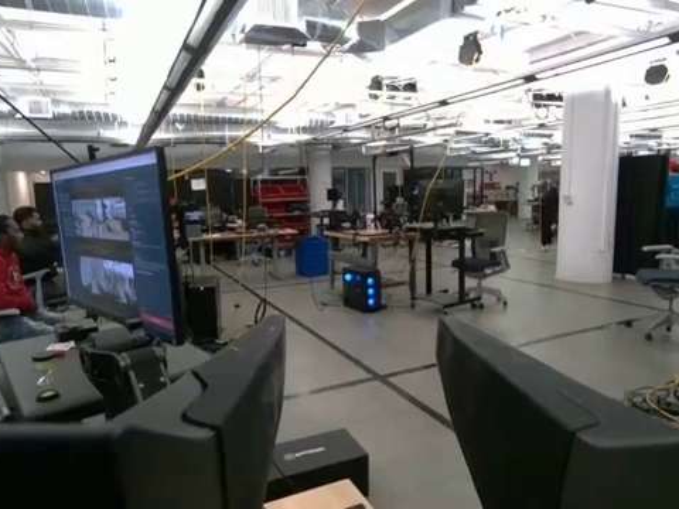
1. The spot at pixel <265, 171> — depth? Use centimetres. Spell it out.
six hundred eighteen centimetres
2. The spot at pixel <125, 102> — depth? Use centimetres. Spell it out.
five hundred eighteen centimetres
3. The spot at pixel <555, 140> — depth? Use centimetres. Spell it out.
six hundred forty-four centimetres
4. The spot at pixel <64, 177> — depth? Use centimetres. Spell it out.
one hundred twenty-seven centimetres
